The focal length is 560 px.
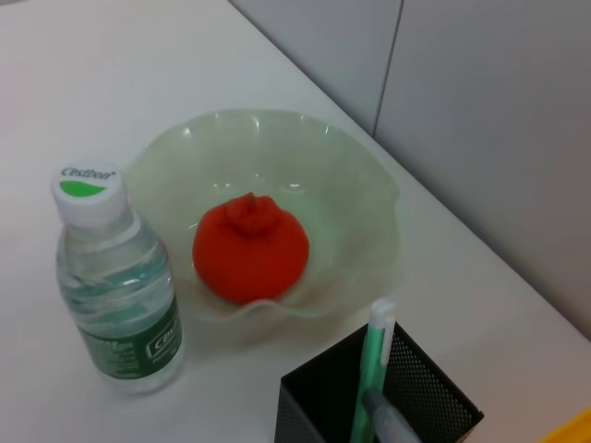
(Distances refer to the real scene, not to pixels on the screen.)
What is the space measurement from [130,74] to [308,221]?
0.278 m

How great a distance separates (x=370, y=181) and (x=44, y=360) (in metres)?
0.279

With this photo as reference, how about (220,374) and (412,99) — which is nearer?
(220,374)

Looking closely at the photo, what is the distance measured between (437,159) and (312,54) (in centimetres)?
20.0

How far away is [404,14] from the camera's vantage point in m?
0.474

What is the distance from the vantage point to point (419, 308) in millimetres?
439

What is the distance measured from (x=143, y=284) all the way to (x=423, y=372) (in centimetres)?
15.5

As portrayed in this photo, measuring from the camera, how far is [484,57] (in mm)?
422

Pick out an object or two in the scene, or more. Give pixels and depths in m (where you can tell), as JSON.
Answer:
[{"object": "art knife", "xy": [386, 422]}, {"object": "fruit plate", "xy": [356, 185], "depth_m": 0.475}, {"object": "bottle", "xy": [115, 278], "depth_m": 0.288}, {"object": "orange", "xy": [249, 247], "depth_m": 0.402}, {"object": "green glue stick", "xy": [372, 368], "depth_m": 0.302}]

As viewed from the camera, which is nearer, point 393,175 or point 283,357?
point 283,357

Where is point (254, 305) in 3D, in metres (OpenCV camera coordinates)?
(-0.031, 0.053, 0.362)

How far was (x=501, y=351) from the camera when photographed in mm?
420

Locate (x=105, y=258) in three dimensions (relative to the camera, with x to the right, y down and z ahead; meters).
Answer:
(-0.098, 0.018, 0.281)

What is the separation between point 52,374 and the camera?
38.3 centimetres

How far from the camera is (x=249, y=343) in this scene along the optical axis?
1.340 ft

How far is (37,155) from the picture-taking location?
1.703 ft

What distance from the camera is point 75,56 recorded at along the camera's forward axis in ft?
2.045
